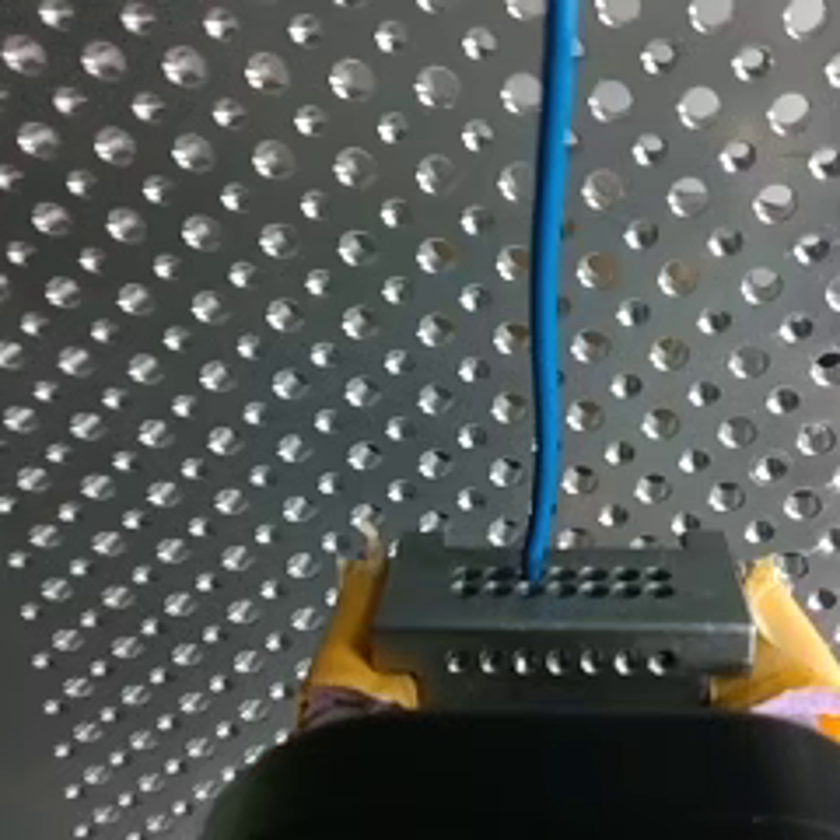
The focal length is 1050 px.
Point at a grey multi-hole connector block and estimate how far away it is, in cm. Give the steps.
Location: (610, 635)
Opposite edges: (375, 623), (750, 618)
Apparent size = sqrt((750 - 375)^2 + (623 - 618)^2) = 375 px
True size ≈ 4.0 cm
Distance = focal length * true size / apparent size = 1050 * 4.0 / 375 = 11.2 cm
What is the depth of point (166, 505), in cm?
30.8
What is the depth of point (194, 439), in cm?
29.6
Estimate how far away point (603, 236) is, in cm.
25.3
